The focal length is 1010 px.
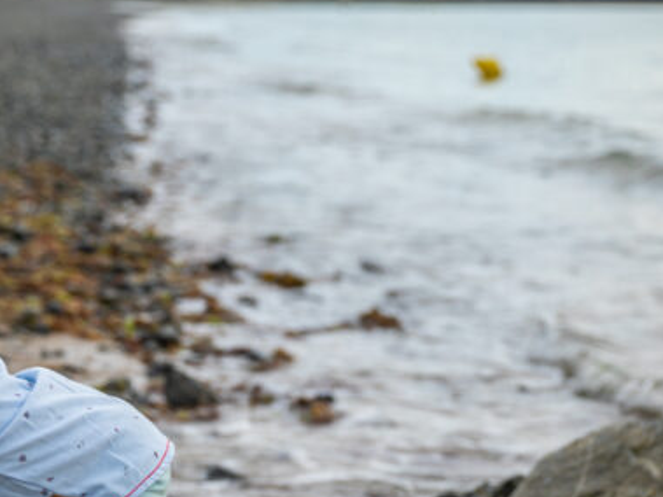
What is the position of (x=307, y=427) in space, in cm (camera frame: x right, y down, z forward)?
(-15, 108, 602)

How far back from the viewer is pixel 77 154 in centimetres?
1381

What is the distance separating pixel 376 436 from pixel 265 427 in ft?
2.21

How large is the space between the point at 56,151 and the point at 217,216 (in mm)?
3097

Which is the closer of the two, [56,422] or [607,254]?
[56,422]

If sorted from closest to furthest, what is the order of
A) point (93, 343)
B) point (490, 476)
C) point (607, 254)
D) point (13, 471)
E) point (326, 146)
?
point (13, 471) < point (490, 476) < point (93, 343) < point (607, 254) < point (326, 146)

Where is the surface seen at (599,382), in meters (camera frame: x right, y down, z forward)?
(1.91, 0.96, 7.28)

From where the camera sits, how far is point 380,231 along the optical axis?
1211 centimetres

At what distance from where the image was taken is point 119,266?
859 centimetres

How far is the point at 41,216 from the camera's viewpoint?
984cm

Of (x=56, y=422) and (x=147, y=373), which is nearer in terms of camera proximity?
(x=56, y=422)

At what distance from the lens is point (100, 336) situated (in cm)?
687

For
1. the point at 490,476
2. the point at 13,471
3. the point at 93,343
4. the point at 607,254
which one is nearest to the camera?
the point at 13,471

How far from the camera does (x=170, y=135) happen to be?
733 inches

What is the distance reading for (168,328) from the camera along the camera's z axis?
7.19 m

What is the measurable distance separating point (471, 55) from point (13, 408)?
54944mm

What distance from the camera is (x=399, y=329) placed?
8203 millimetres

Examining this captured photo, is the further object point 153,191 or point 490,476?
point 153,191

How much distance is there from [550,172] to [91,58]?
1669cm

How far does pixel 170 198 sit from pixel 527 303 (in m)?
5.12

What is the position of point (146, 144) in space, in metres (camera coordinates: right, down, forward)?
(-3.11, -1.74, 16.92)

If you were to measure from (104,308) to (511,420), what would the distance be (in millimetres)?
3100

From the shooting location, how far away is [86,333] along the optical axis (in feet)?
22.5
